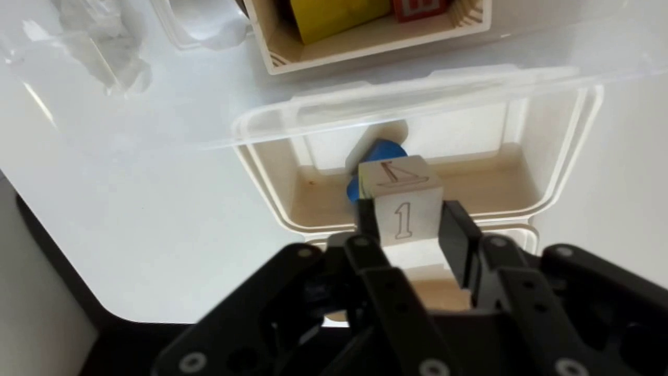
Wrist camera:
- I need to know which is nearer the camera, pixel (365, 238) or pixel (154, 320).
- Pixel (365, 238).
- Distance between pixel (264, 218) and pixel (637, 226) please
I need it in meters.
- Roughly 0.387 metres.
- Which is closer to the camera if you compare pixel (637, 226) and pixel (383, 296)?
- Pixel (383, 296).
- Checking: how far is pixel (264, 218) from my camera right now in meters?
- Roughly 0.415 metres.
